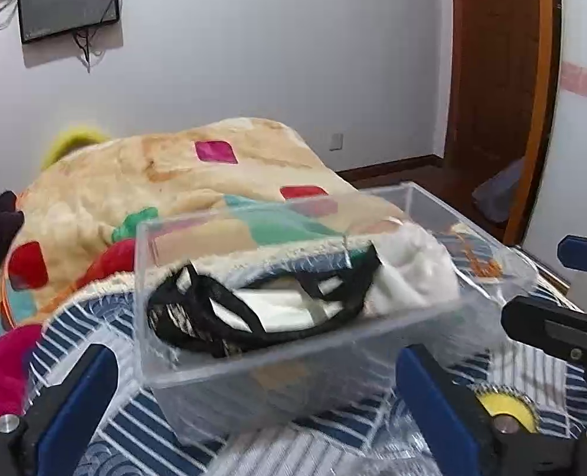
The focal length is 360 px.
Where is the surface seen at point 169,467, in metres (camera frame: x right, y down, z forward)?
(-0.068, 0.131, 0.168)

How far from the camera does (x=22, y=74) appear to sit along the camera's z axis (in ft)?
3.334

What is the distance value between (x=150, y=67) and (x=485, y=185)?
1703mm

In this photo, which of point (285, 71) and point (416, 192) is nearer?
point (416, 192)

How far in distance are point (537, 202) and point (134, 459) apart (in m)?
1.491

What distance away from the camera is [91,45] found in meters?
1.118

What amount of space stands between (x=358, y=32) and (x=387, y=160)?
822 mm

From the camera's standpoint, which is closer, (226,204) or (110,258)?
(110,258)

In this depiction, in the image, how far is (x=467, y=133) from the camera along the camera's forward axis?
2.037 m

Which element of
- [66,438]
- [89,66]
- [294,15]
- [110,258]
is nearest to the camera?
[66,438]

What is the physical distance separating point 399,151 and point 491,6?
1.118 meters

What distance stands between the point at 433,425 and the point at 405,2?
7.300 ft

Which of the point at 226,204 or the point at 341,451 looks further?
the point at 226,204

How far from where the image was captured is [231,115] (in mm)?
1572

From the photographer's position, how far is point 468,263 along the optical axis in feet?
0.712

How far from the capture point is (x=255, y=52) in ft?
4.842

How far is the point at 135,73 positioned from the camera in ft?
4.173

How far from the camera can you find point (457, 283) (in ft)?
0.685

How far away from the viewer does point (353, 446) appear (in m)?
0.187

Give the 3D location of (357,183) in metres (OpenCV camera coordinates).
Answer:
(0.373, -0.314, 2.063)

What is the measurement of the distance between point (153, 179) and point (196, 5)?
1044 millimetres

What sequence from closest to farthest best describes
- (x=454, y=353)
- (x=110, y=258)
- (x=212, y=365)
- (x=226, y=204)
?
(x=212, y=365)
(x=454, y=353)
(x=110, y=258)
(x=226, y=204)

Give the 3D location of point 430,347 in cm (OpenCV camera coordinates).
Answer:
(8.7, 6.7, 20.8)
